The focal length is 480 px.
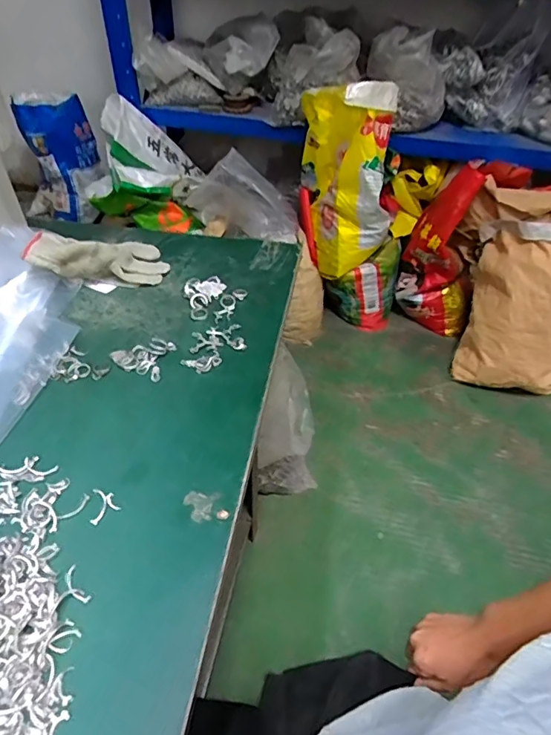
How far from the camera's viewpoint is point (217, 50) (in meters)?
1.668

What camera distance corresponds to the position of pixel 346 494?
125.1cm

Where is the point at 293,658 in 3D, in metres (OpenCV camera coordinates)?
(0.036, 0.574, 0.940)

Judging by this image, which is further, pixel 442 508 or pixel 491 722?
pixel 442 508

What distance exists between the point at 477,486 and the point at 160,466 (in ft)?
3.521

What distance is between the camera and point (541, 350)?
141.7cm

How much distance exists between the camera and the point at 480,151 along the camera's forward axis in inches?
61.01

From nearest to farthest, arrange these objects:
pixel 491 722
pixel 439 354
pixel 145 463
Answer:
pixel 491 722 < pixel 145 463 < pixel 439 354

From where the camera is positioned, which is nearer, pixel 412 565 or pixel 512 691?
pixel 512 691

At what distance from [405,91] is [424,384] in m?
0.935

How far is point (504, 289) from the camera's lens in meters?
1.399

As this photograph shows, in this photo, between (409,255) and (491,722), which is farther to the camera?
(409,255)

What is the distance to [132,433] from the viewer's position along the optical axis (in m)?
0.522

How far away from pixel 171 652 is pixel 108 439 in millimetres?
224

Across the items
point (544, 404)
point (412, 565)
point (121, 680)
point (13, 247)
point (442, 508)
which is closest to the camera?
point (121, 680)

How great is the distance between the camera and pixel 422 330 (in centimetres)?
174.3

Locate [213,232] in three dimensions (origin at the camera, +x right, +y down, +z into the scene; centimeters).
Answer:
(-22.9, -50.0, 175.4)

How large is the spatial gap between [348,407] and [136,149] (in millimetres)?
1150

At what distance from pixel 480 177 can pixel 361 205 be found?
353mm

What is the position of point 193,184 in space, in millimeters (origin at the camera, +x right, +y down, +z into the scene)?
(-287, -640, 1663)

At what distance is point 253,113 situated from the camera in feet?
5.689

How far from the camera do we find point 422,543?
1.169 meters

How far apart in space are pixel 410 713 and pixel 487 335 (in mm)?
1235
